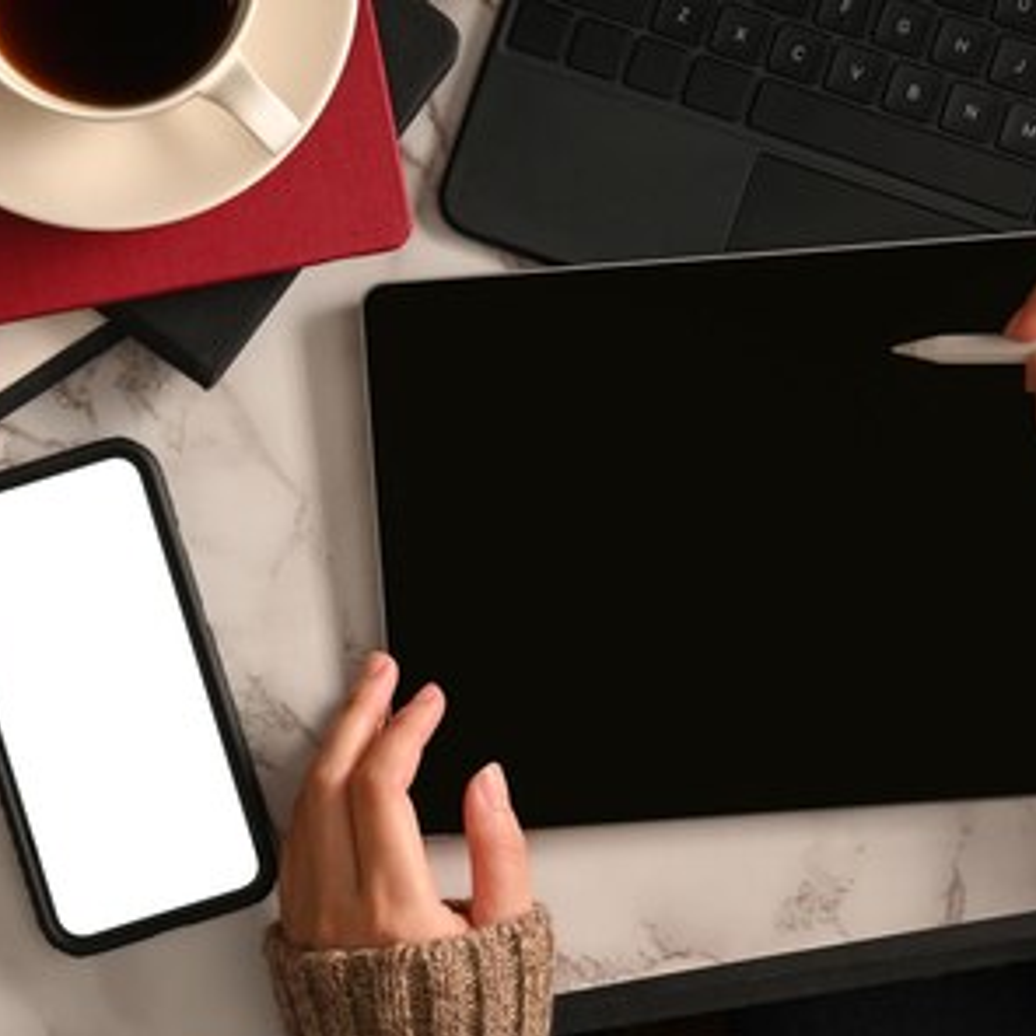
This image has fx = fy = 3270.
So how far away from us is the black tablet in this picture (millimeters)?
1037 mm.
